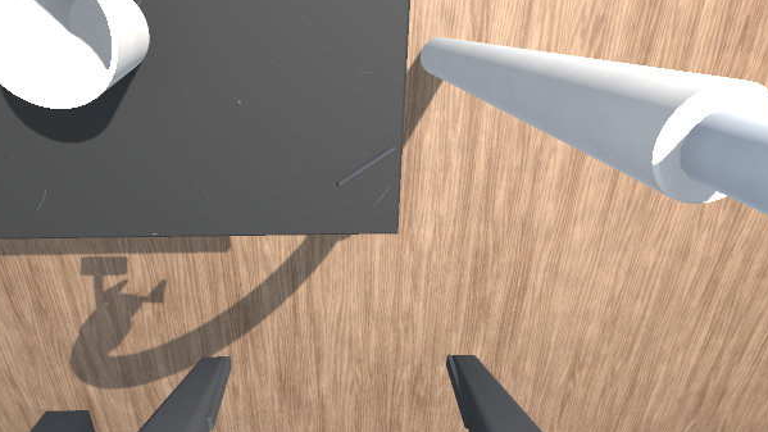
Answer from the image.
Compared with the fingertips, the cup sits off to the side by 17.7 centimetres to the left.
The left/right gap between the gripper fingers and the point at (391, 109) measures 3.9 centimetres to the right.
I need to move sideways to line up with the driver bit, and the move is 2.1 centimetres to the right.
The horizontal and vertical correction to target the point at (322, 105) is 1.1 centimetres to the left and 2.5 centimetres up.
